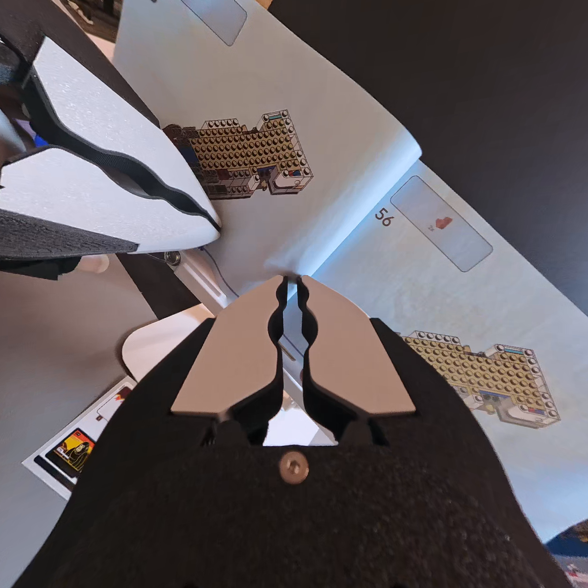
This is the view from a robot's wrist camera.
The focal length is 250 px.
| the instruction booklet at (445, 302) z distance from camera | 125 millimeters |
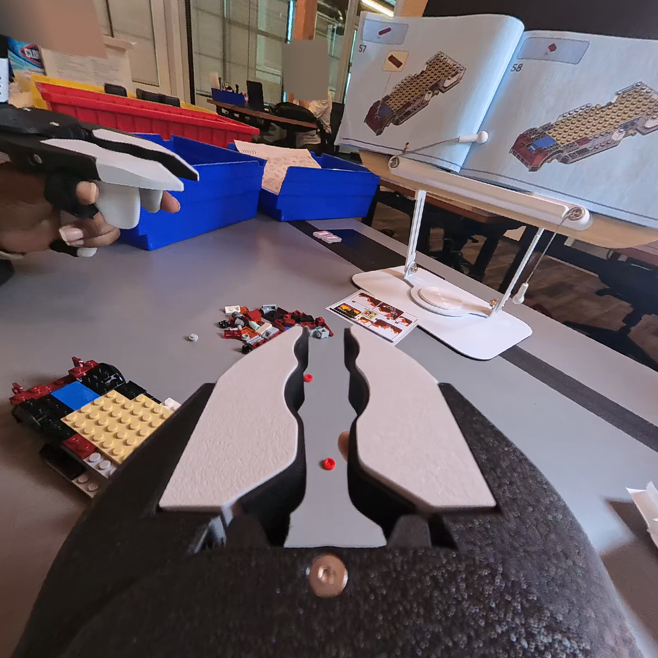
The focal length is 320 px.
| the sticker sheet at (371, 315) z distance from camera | 401 millimeters |
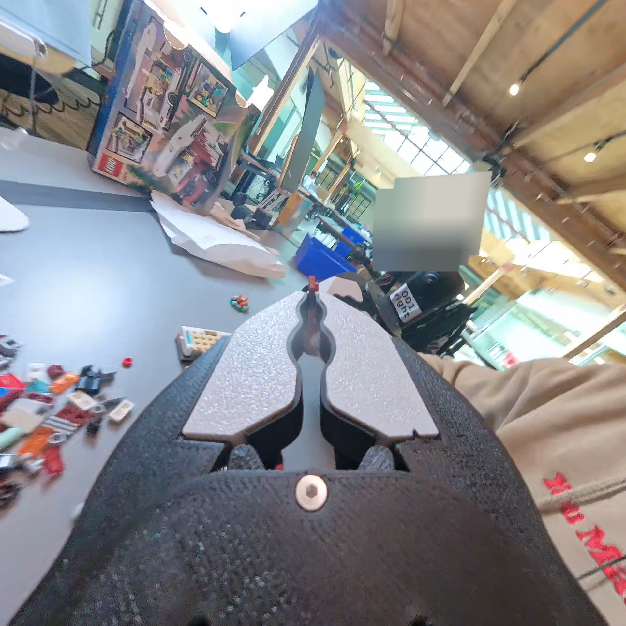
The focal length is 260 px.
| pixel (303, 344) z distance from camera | 244 millimeters |
